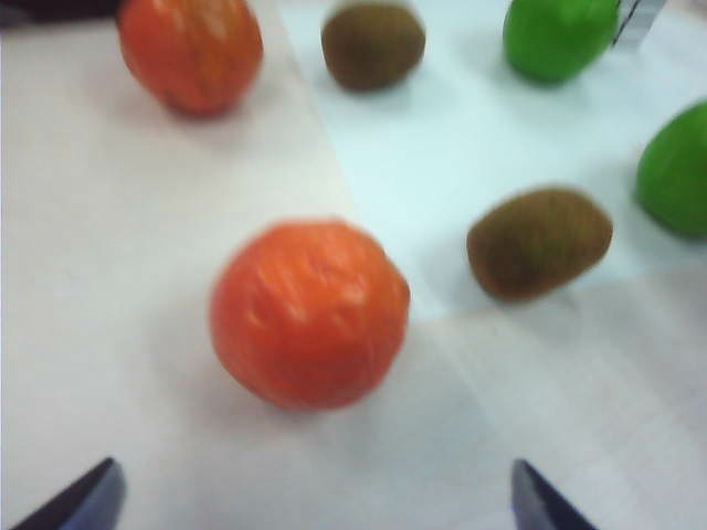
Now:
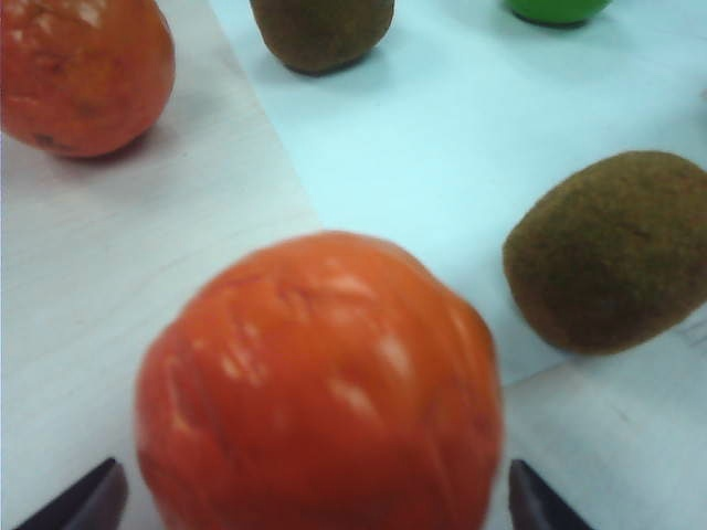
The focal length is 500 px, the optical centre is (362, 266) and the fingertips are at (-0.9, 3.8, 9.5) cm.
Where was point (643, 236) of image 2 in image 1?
[544, 232]
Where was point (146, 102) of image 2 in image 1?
[239, 87]
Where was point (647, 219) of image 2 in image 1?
[548, 223]
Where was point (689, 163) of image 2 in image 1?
[584, 198]
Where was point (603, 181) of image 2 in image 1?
[528, 200]
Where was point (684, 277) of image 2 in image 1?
[563, 257]
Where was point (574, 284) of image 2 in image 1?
[502, 254]
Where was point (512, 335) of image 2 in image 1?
[465, 285]
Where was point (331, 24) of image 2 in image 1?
[375, 62]
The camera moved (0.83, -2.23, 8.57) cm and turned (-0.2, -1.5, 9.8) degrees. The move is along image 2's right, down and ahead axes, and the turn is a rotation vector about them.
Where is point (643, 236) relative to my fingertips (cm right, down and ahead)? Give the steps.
Same point in image 1: (544, 232)
Lens distortion: small
With the camera's turn undone = (544, 232) rotated by (0.2, 1.5, -9.8) degrees = (550, 198)
Parallax in x = 550 - 643 = -93 px
Pixels from centre = 550 - 362 = 188 px
Depth = (focal length * move right - pixels from centre * move ahead) / parallax = (500 * 0.83 - 188 * 8.57) / (-93) = (415 - 1611.16) / (-93) = -1196.16 / (-93) = 12.9 cm
Right of the camera = (x - centre x) * depth / focal length = (643 - 362) * 12.9 / 500 = 7.2 cm
Down from the camera = (y - centre y) * depth / focal length = (236 - 266) * 12.9 / 500 = -0.8 cm
From the fingertips = (right, down, depth) - fingertips = (7.2, -0.8, 12.9) - (-0.9, 3.8, 9.5) = (8.1, -4.6, 3.4) cm
Would the fingertips close on that exact spot? no
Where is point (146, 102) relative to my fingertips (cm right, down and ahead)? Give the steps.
Same point in image 1: (239, 87)
Lens distortion: small
With the camera's turn undone = (239, 87) rotated by (0.2, 1.5, -9.8) degrees = (224, 109)
Parallax in x = 224 - 146 = 78 px
Pixels from centre = 224 - 362 = -138 px
Depth = (focal length * move right - pixels from centre * move ahead) / parallax = (500 * 0.83 - (-138) * 8.57) / 78 = (415 - (-1182.66)) / 78 = 1597.66 / 78 = 20.5 cm
Right of the camera = (x - centre x) * depth / focal length = (146 - 362) * 20.5 / 500 = -8.9 cm
Down from the camera = (y - centre y) * depth / focal length = (102 - 266) * 20.5 / 500 = -6.7 cm
From the fingertips = (right, down, depth) - fingertips = (-8.9, -6.7, 20.5) - (-0.9, 3.8, 9.5) = (-8.0, -10.5, 11.0) cm
Would the fingertips close on that exact spot? no
